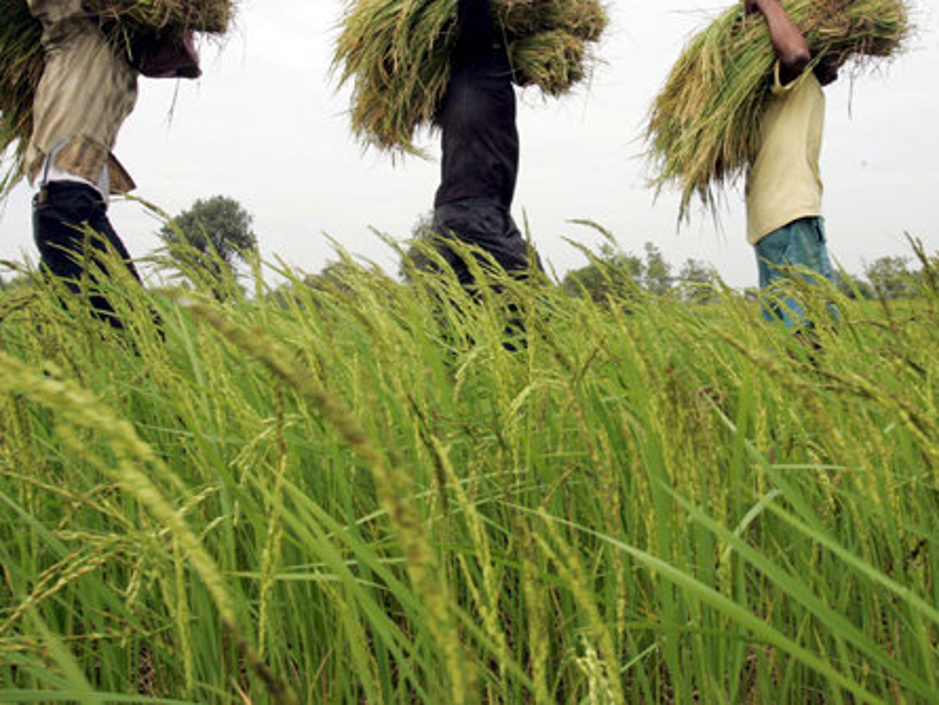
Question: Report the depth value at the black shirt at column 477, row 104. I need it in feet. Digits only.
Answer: 8.7

